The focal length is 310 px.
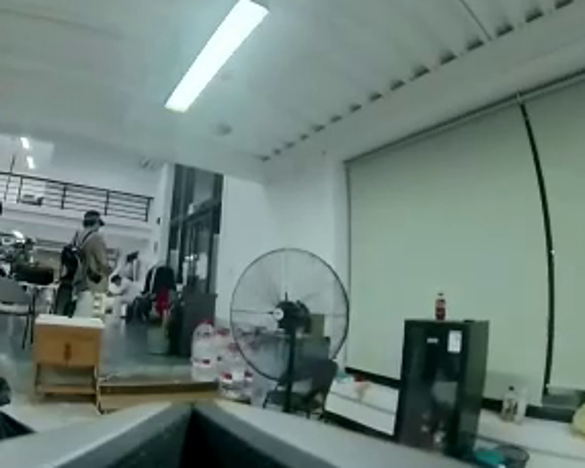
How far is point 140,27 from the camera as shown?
1778mm

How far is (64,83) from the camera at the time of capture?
7.004 feet

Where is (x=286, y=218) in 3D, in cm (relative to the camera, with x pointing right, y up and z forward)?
(-6.9, 18.4, 377.1)

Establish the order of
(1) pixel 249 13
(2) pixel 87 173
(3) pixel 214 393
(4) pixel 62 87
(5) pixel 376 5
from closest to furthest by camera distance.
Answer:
(1) pixel 249 13, (5) pixel 376 5, (4) pixel 62 87, (3) pixel 214 393, (2) pixel 87 173

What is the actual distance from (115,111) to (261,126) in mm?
1569

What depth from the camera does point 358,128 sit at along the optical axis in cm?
305.9

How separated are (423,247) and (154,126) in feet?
9.71

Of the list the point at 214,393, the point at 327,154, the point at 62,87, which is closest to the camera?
the point at 62,87

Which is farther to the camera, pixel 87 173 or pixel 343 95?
pixel 87 173

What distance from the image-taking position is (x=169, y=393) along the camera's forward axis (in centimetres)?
264.5

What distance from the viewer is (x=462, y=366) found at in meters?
1.57

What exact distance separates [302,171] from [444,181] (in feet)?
5.10

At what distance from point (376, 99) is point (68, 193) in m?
4.55

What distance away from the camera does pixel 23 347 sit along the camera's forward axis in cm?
239.7

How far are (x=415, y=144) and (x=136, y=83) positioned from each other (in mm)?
2590

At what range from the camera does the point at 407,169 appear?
2.95 metres

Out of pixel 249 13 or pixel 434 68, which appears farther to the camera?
pixel 434 68

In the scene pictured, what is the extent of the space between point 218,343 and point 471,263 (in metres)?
2.48

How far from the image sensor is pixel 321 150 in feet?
11.20

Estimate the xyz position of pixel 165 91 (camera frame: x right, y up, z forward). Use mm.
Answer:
(-1097, 1339, 2530)

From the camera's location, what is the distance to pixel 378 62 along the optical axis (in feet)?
7.86

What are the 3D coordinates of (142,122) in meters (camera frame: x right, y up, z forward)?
(-1.564, 1.257, 2.985)

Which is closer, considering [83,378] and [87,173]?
[83,378]
